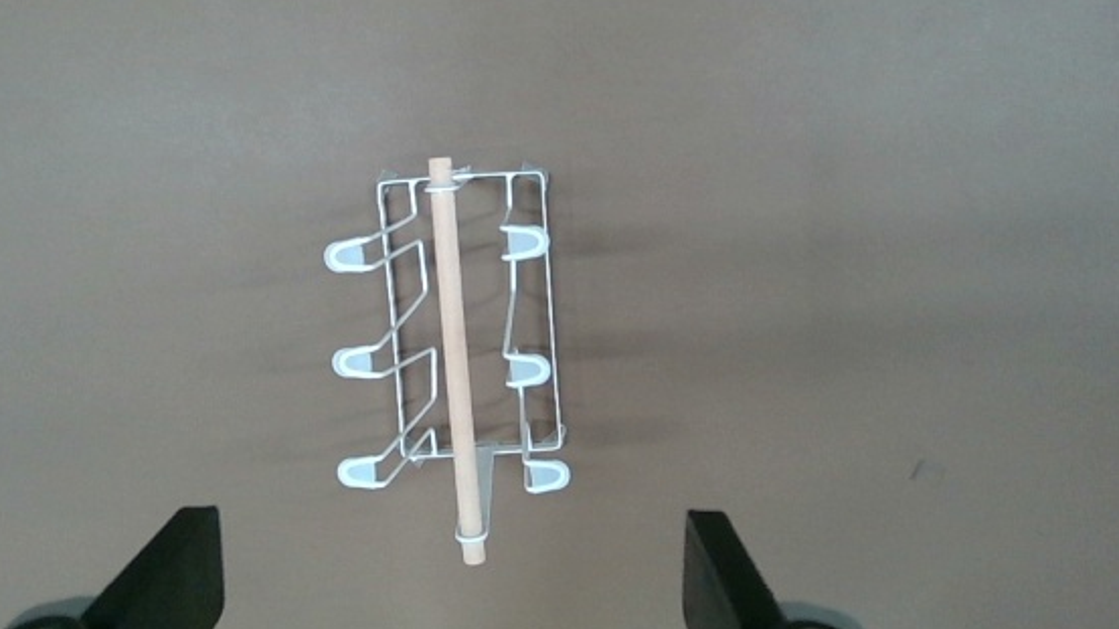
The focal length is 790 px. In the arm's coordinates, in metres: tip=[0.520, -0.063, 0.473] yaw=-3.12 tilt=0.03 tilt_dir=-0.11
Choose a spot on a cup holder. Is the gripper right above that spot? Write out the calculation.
Cup holder: at (454, 354)
Spot straight below the gripper: (506, 288)
Gap right in the image ≈ -0.027 m
Gap up in the image ≈ -0.018 m
Image right, in the arm's axes = (cos(yaw), sin(yaw)) = (cos(-3.12), sin(-3.12)) = (-1.000, -0.022)
Image up, in the arm's axes = (-sin(yaw), cos(yaw)) = (0.022, -1.000)
Move = gap right · image right + gap up · image up = -0.027 · (-1.000, -0.022) + (-0.018) · (0.022, -1.000) = (0.027, 0.019) m
New position = tip + move = (0.520, -0.063) + (0.027, 0.019) = (0.547, -0.044) m
Length of the move = √(0.027² + 0.019²) = 0.033 m
Lined up (within 0.02 m)? 0.033 ≥ 0.02, so no
